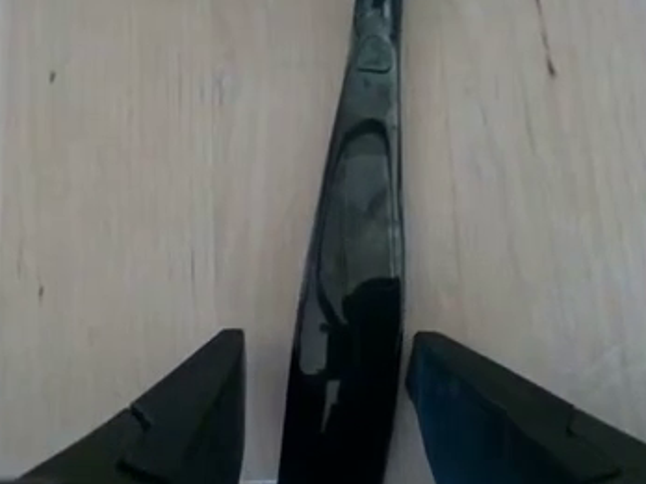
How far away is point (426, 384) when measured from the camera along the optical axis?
10.0 centimetres

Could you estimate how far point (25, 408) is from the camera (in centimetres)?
10.7

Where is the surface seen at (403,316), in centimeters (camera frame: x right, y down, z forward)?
(1.3, 1.3, 10.3)

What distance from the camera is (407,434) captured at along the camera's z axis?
103 mm

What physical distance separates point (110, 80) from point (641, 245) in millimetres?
100

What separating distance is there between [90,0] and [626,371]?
119 millimetres

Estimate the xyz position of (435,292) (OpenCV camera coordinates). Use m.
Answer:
(0.019, 0.009, 0.104)

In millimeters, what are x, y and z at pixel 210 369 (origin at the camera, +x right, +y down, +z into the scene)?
(-16, 18, 85)

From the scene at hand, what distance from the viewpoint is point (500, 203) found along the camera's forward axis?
0.345 feet

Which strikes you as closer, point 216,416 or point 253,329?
point 216,416

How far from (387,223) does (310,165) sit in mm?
17

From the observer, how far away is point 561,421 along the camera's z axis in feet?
0.240

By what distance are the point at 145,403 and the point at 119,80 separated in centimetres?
6.8

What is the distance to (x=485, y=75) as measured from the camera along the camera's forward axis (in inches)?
4.26

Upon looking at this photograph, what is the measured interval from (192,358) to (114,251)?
0.032 metres

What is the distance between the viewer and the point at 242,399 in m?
0.091

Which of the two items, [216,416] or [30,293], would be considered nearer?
[216,416]

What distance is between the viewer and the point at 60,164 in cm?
11.4

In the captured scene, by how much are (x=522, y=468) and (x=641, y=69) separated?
0.242 feet

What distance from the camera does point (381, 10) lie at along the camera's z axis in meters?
0.110

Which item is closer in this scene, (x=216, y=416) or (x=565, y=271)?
(x=216, y=416)
